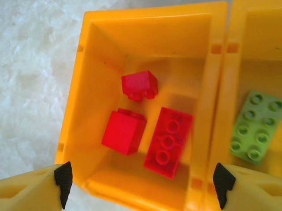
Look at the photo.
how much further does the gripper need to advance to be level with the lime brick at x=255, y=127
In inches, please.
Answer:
2.5 inches
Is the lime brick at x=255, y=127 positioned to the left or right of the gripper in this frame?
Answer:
right
